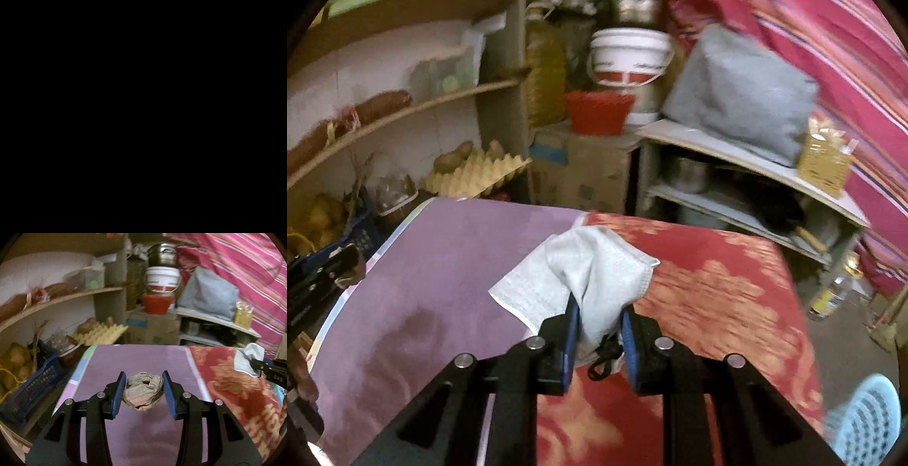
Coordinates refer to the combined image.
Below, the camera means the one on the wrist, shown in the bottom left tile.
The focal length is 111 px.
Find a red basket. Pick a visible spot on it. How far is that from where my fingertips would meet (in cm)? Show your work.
Where the fingertips would meet: pixel (143, 376), depth ≈ 13.1 cm
Red basket: pixel (157, 302), depth ≈ 67.7 cm
Ahead = object depth - fingertip depth = 67.7 - 13.1 = 54.6 cm
Right of the fingertips ≈ 9.3 cm
Down from the fingertips ≈ -32.2 cm
Total distance = sqrt(ahead^2 + right^2 + down^2) = sqrt(54.6^2 + 9.3^2 + (-32.2)^2) = 64.1 cm
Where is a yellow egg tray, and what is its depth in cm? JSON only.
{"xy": [100, 336], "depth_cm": 59.4}
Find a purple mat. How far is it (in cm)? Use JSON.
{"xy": [140, 358], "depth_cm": 35.3}
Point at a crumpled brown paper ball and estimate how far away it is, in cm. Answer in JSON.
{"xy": [143, 391], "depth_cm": 10.0}
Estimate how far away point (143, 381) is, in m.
0.11
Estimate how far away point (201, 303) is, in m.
0.75
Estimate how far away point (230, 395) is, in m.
0.21
